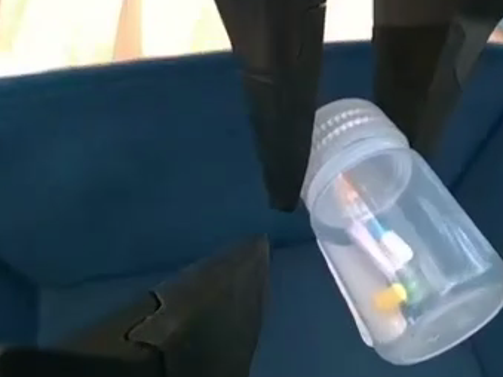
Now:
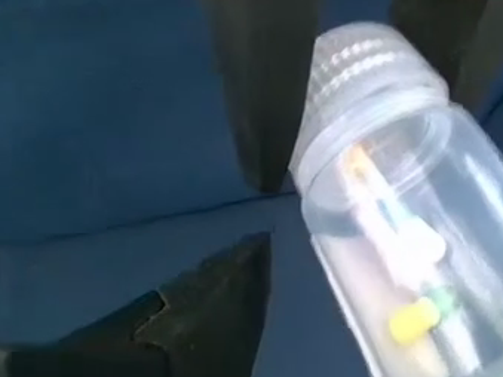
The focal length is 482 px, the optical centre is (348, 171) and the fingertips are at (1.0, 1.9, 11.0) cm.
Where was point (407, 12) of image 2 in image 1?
[382, 92]
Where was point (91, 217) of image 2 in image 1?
[123, 258]
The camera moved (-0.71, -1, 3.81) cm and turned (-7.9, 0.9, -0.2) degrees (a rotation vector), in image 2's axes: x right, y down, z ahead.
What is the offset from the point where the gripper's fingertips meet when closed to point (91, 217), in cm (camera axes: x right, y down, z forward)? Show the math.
In image 1: (123, 258)
Lens distortion: small
With the camera's turn undone = (123, 258) rotated by (7.9, -0.9, 0.2) degrees = (117, 190)
Shift in y = 190 - 217 = -27 px
Pixels from centre = 190 - 171 = 19 px
Depth = (focal length * move down - pixels from centre * move ahead) / shift = (482 * (-1) - 19 * 3.81) / (-27) = (-482 - 72.39) / (-27) = -554.39 / (-27) = 20.5 cm
Right of the camera = (x - centre x) * depth / focal length = (91 - 348) * 20.5 / 482 = -10.9 cm
Down from the camera = (y - centre y) * depth / focal length = (217 - 171) * 20.5 / 482 = 2.0 cm
Offset = (right, down, depth) - fingertips = (-10.9, 2.0, 20.5) - (1.0, 1.9, 11.0) = (-11.9, 0.1, 9.5) cm
Would closing now pinch that exact spot? no
